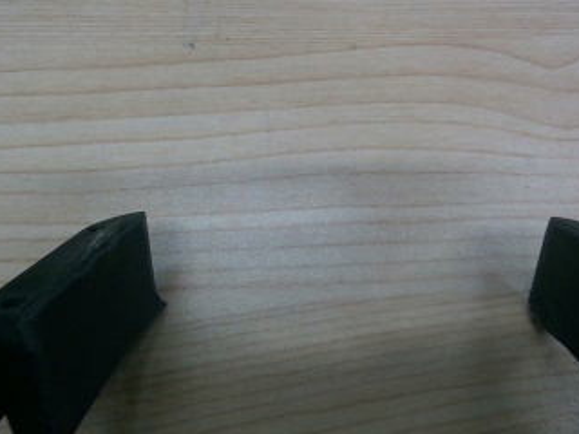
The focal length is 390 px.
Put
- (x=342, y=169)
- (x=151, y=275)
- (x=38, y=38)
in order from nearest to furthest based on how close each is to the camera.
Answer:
1. (x=151, y=275)
2. (x=342, y=169)
3. (x=38, y=38)

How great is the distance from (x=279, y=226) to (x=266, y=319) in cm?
2.4

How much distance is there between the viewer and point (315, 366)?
0.296 ft

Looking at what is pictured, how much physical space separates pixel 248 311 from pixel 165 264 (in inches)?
0.98

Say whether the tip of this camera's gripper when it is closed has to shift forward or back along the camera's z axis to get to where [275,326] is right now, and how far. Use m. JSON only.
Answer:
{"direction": "back", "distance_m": 0.018}

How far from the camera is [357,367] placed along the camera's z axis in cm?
9.0

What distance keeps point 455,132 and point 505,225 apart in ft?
0.10

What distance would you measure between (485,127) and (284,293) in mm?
78

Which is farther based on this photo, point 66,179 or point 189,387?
point 66,179

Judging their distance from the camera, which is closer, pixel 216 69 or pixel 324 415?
pixel 324 415

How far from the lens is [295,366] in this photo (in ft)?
0.30

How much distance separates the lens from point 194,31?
0.443 feet

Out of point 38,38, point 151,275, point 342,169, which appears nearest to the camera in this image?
point 151,275

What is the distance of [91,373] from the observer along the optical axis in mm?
63

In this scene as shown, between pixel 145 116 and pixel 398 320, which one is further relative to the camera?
pixel 145 116

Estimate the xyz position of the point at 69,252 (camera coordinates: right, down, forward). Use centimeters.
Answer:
(-3.7, 0.6, 6.6)

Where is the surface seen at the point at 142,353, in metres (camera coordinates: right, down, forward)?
(-0.034, 0.032, 0.093)

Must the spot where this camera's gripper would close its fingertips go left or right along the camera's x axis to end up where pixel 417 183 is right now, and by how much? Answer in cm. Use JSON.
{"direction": "right", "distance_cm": 2.1}

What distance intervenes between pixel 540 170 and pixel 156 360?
11.4 centimetres

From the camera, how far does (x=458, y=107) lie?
0.389 feet

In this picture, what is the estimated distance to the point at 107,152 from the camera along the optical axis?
0.380ft

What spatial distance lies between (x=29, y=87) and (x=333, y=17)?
103mm

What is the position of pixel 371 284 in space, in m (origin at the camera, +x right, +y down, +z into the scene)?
(0.021, 0.017, 0.097)

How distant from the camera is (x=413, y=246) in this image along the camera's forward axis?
10.1cm

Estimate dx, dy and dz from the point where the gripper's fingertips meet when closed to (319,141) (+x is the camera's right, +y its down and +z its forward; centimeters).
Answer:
(-0.6, -2.9, 0.3)

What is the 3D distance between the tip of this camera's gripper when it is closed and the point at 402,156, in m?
0.03

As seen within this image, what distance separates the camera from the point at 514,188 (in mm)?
107
